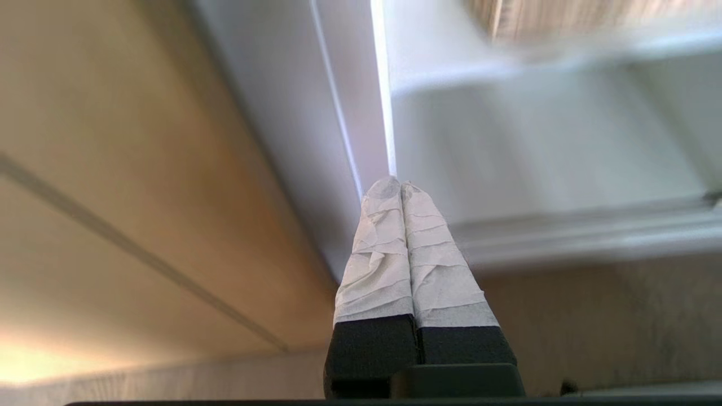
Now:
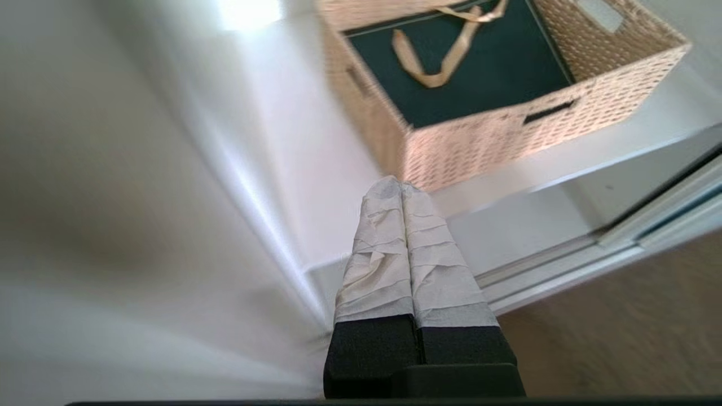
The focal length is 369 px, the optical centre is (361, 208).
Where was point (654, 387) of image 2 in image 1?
out of view
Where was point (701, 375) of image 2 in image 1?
out of view
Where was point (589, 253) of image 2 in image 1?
[693, 214]
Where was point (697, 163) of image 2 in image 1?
out of view
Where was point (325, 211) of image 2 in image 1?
[415, 49]
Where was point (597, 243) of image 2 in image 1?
[707, 207]
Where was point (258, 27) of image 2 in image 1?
out of view
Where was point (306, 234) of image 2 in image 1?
[395, 62]
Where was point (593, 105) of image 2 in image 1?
out of view
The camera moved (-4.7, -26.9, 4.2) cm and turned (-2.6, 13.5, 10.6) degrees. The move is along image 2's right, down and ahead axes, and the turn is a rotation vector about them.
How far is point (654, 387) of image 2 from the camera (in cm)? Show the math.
Same point in image 1: out of view, so can't triangulate
Depth by eye ≈ 87.7 cm
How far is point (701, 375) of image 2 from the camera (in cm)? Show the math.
Same point in image 1: out of view, so can't triangulate
Depth by eye ≈ 89.2 cm
